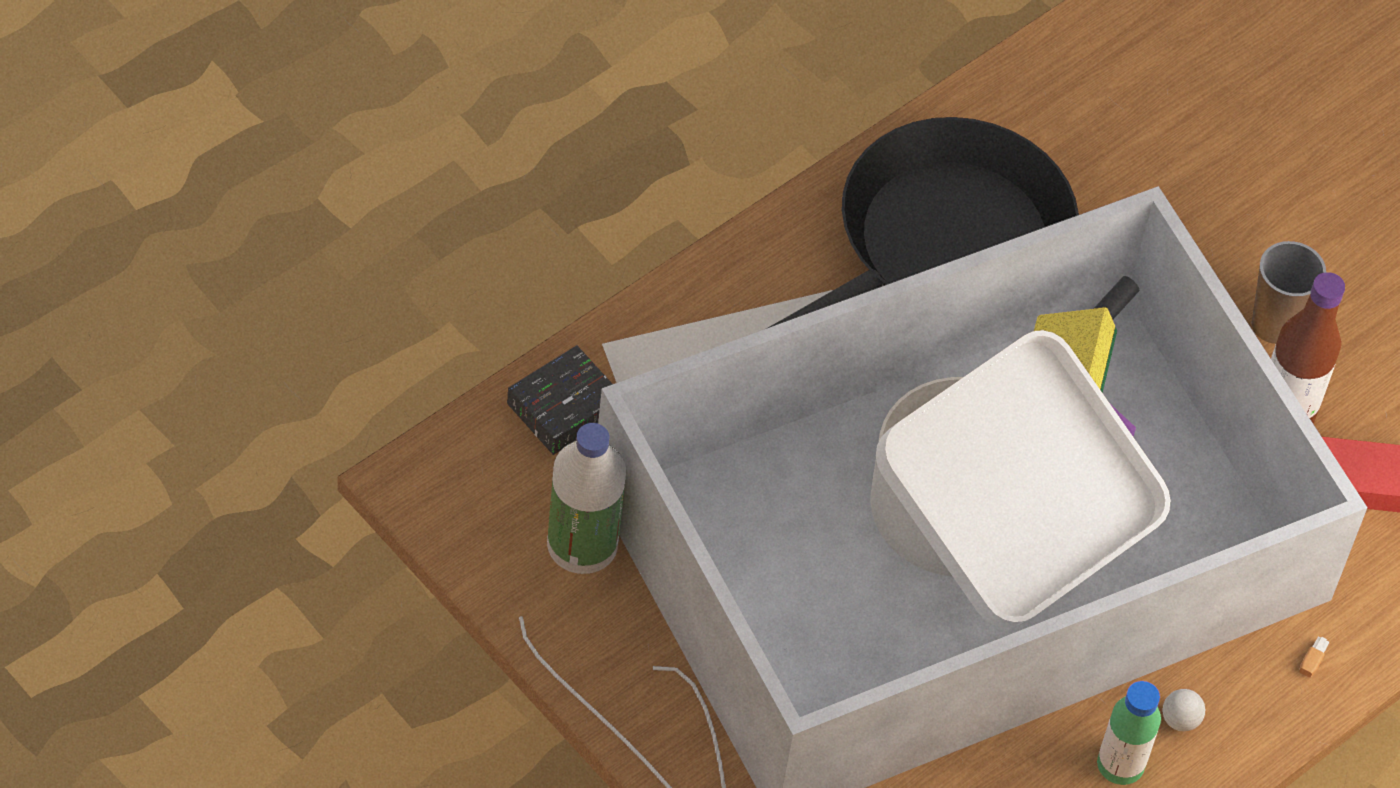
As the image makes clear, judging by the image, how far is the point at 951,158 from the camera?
4367 millimetres

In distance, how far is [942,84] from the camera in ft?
14.53

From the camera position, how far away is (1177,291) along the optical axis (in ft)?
13.69

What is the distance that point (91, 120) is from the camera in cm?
508.7

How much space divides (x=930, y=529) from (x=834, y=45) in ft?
4.62

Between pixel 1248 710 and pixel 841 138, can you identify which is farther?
pixel 841 138

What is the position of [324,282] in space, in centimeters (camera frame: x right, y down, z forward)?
(-43.8, -13.0, 498.4)

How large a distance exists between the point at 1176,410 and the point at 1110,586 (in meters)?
0.22

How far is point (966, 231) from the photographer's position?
4323 mm

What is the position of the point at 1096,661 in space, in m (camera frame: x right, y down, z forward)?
(0.369, 0.249, 3.980)

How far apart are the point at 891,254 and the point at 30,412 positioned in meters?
1.11

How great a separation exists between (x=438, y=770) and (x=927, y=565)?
78.5 cm

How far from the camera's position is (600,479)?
395.5 centimetres

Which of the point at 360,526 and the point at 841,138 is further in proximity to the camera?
the point at 841,138

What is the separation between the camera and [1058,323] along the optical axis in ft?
13.51

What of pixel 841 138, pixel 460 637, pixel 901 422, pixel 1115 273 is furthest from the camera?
pixel 841 138

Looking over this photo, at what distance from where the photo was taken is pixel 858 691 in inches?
158.37
